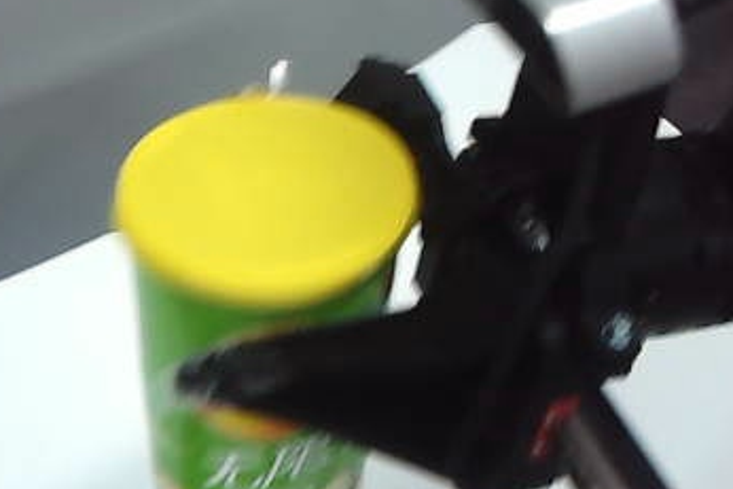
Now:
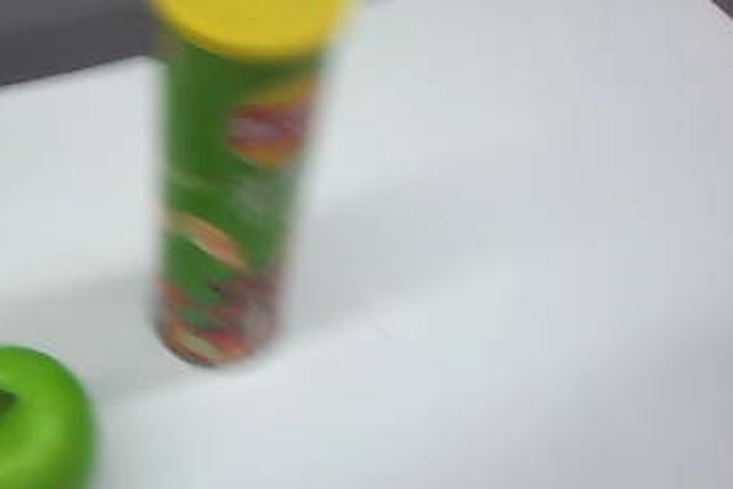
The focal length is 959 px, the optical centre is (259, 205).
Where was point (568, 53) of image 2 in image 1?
hidden
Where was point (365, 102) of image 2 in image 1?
hidden
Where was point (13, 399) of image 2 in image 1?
out of view
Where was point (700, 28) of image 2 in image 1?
hidden
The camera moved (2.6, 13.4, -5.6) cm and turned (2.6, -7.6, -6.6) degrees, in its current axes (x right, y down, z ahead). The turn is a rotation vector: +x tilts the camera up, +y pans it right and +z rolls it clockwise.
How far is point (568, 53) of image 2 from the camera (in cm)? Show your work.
Same point in image 1: hidden, so can't triangulate
Depth by eye ≈ 64.3 cm
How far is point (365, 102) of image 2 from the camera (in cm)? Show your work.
Same point in image 1: hidden, so can't triangulate
Depth by eye ≈ 59.2 cm
